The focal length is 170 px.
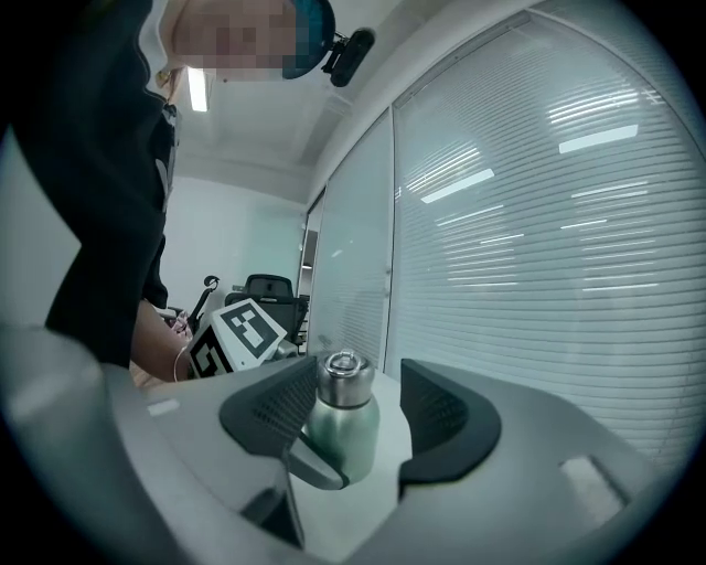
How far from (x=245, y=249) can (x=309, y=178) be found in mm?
1665

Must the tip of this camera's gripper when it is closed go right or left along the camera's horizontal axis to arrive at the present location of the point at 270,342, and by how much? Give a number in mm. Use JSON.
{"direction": "left", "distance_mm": 78}

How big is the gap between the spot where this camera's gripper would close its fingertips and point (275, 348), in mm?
87

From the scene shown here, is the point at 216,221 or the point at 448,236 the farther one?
the point at 216,221

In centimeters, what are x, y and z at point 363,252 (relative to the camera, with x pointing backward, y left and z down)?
(-91.6, -4.7, -14.6)

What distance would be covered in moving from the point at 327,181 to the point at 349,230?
1067 millimetres

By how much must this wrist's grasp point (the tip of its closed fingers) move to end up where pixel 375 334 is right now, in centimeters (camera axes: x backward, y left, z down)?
(-62.2, -10.0, 20.2)

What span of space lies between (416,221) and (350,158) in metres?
1.124

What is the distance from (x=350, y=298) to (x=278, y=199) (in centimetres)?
230.0

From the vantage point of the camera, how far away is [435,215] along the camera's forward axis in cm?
55.2

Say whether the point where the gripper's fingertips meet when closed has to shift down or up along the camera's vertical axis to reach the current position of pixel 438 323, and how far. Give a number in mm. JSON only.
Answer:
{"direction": "down", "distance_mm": 93}

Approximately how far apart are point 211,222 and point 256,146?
5.068ft

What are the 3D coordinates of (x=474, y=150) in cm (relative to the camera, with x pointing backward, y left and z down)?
(-41.0, -40.7, -43.4)

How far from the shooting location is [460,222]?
0.466 meters

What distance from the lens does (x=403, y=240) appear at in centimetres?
67.6

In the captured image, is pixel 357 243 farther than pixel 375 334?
Yes

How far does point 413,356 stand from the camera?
0.551 m

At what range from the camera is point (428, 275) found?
0.555 m

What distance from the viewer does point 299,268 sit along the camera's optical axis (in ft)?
8.161

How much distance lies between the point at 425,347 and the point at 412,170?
0.742 metres

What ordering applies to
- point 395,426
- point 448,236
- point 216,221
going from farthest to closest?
point 216,221 > point 448,236 > point 395,426

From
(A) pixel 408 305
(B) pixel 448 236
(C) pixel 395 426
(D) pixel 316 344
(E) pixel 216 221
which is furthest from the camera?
(E) pixel 216 221

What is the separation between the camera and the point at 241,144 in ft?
6.692

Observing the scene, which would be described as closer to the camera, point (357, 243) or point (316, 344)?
point (357, 243)

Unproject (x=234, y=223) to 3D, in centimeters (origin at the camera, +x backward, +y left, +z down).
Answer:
(-203.7, 173.5, -79.2)

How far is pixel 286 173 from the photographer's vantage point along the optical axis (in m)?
2.461

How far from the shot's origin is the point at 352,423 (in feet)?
0.364
